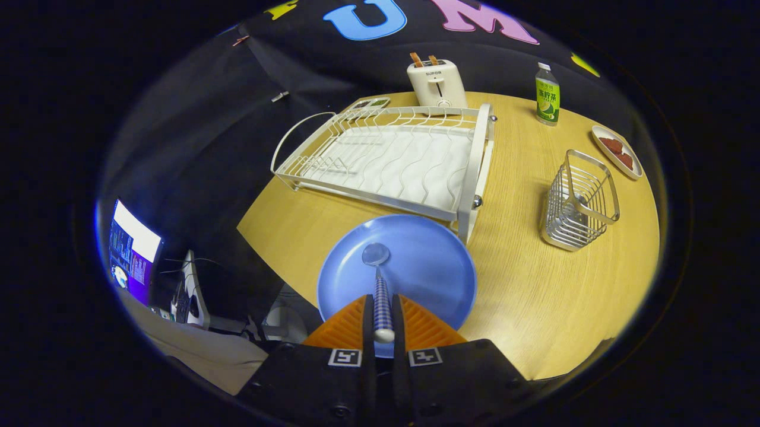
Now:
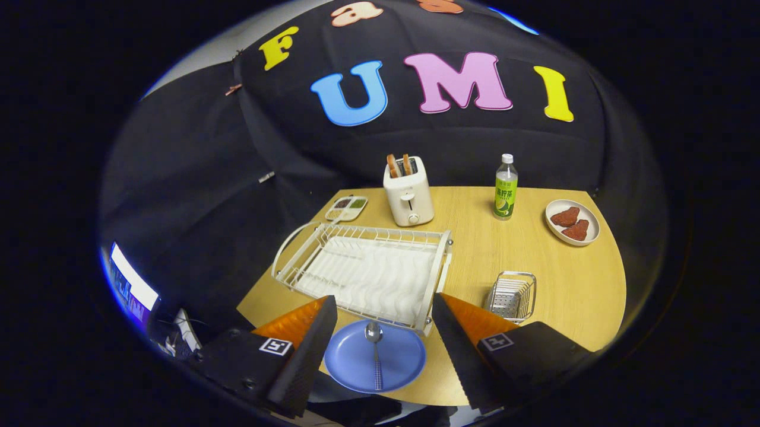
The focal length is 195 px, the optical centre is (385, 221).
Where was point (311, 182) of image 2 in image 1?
[329, 98]
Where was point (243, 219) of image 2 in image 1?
[255, 140]
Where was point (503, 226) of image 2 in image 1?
[549, 130]
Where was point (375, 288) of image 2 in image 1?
[396, 172]
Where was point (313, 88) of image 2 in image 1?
[326, 17]
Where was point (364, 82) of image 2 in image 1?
[380, 7]
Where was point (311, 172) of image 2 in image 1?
[328, 86]
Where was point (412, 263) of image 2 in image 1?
[444, 144]
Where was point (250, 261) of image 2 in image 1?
[262, 183]
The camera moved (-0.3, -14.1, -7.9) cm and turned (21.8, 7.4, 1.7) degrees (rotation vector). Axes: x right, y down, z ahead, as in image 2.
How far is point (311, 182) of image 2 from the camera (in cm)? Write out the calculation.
Same point in image 1: (329, 98)
Lens distortion: too large to triangulate
Depth by eye ~ 103.4 cm
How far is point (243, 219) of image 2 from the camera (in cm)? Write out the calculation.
Same point in image 1: (255, 140)
Lens distortion: too large to triangulate
Depth by eye ~ 82.9 cm
